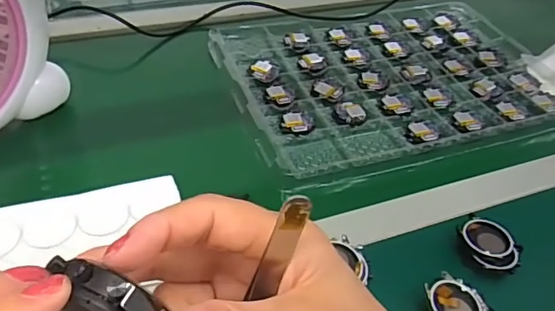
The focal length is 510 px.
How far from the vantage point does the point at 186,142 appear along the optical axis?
659 mm

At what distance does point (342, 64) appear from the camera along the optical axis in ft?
2.28

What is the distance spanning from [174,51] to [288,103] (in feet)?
0.66

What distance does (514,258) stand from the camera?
1.493ft

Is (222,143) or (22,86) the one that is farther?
(222,143)

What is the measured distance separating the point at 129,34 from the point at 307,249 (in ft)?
2.01

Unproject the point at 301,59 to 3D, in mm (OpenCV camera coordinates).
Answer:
(34, -133, 700)

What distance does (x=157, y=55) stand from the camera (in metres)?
0.71

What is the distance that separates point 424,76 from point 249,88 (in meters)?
0.24

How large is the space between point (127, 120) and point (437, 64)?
16.93 inches

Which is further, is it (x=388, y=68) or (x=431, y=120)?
(x=388, y=68)

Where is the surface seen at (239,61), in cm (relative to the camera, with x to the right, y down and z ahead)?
(-5.0, -12.7, 67.8)

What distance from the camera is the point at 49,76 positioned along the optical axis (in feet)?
1.87

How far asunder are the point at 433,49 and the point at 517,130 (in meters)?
0.19

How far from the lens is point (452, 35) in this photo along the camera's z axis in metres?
0.78

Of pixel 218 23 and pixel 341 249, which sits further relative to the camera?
pixel 218 23

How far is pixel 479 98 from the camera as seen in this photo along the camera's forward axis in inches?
26.06

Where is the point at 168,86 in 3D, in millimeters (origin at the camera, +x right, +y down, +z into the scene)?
(-146, -93, 689)

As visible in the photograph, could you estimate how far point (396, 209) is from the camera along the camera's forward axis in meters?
0.51

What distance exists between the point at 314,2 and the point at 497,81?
31.0 centimetres

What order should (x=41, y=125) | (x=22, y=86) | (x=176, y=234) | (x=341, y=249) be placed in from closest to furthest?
(x=176, y=234) < (x=341, y=249) < (x=22, y=86) < (x=41, y=125)

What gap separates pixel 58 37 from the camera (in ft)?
2.27

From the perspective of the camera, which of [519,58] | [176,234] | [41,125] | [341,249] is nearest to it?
[176,234]
